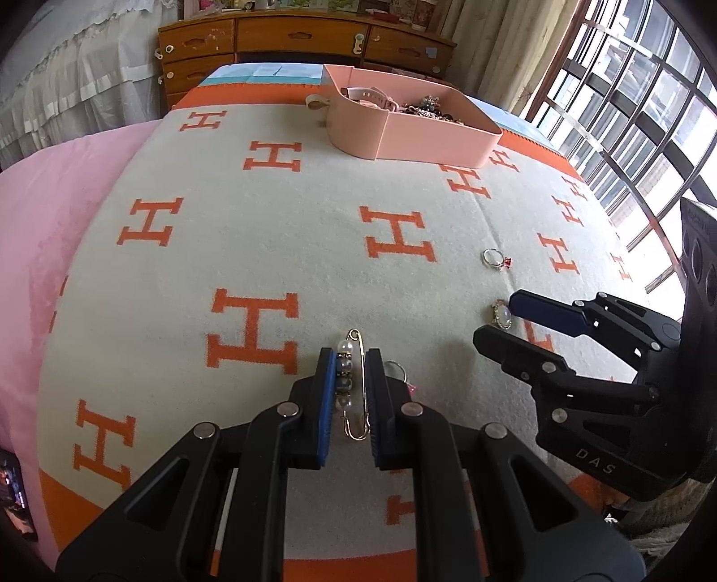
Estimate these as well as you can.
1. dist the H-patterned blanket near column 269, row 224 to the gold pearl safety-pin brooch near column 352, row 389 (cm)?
around 11.1 centimeters
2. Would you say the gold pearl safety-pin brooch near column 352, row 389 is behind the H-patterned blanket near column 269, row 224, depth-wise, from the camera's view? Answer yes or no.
no
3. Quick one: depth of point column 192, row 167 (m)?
around 0.184 meters
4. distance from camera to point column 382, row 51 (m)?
around 0.776 meters
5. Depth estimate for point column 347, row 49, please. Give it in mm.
around 765 millimeters
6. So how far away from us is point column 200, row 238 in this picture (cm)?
around 15.2 centimeters
